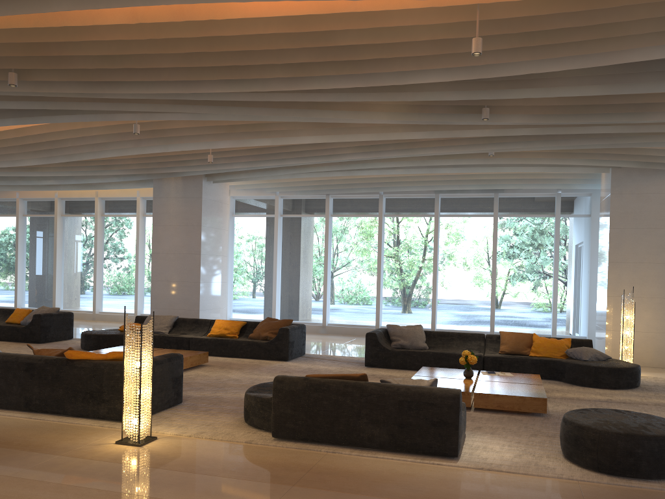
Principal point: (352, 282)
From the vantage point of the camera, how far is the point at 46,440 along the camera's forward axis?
5040 mm

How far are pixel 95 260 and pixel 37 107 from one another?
386 inches

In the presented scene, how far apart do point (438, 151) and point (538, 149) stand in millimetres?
1525

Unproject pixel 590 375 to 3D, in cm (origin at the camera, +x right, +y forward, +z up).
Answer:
(335, 811, -131)

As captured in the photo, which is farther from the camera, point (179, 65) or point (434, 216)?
point (434, 216)

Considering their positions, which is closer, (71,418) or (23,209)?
(71,418)

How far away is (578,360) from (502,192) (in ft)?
19.1

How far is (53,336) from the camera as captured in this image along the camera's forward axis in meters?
11.4

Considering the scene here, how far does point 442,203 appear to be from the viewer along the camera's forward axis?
14.0 metres

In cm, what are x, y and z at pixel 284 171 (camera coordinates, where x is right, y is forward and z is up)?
(-136, 1160, 225)

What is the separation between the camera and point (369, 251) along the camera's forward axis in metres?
14.5

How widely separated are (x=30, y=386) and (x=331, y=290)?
9.33 meters

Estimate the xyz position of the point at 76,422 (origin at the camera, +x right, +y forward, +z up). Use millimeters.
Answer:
(-2686, 5602, -1354)

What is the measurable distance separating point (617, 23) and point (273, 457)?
4.76 m

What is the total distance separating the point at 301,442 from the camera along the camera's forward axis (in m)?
5.14

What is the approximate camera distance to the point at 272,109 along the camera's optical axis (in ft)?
23.9

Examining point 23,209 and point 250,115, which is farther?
point 23,209

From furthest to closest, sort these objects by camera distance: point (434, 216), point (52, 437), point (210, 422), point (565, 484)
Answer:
point (434, 216)
point (210, 422)
point (52, 437)
point (565, 484)

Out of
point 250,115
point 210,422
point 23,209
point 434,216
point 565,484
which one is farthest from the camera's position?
point 23,209

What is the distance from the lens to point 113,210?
16.4m

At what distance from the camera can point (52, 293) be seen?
670 inches

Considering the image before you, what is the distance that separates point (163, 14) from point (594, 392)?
22.6 feet

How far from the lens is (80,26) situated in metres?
5.89
